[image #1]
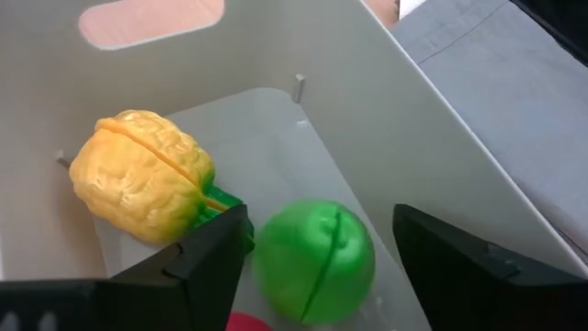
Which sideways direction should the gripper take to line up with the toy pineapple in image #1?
left
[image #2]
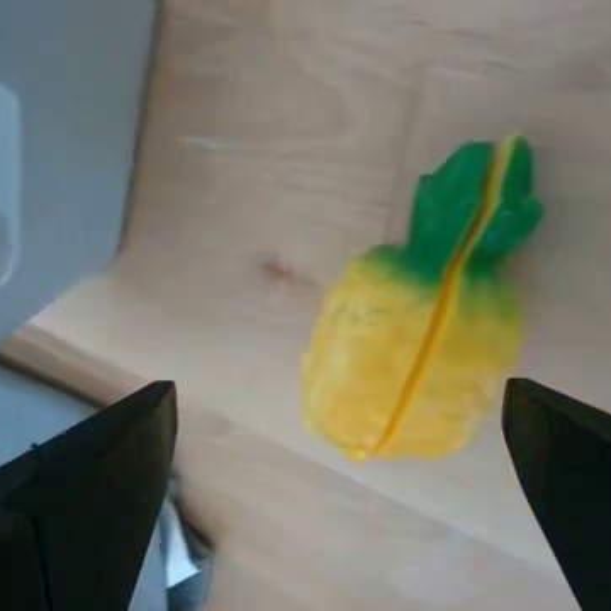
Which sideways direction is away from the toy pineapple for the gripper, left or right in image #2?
left
